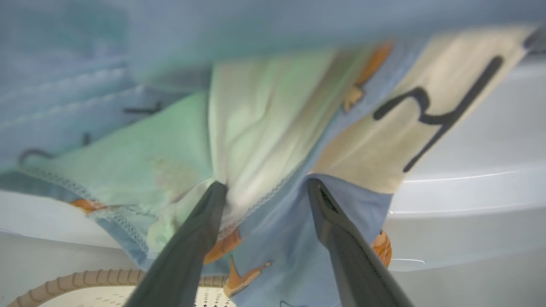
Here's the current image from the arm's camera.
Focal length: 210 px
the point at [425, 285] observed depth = 0.325 meters.
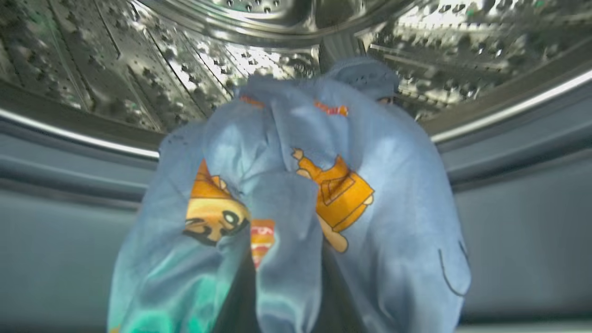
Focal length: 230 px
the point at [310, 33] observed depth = 0.352 meters.
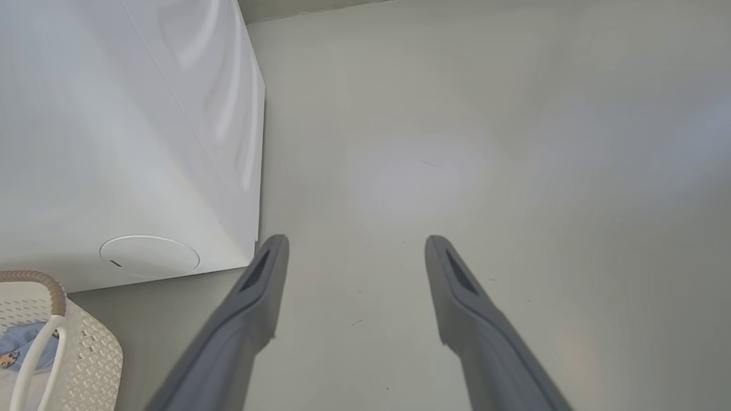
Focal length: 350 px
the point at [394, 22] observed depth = 0.814 meters.
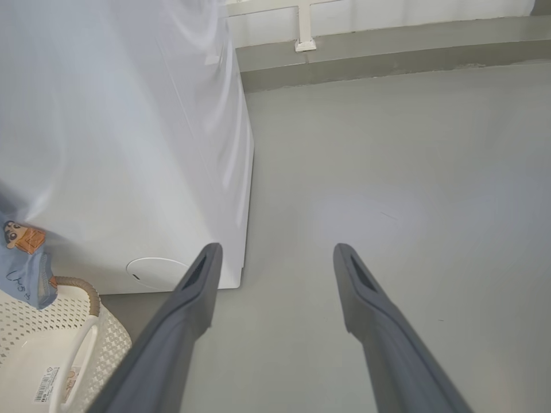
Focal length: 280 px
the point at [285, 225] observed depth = 0.558 meters.
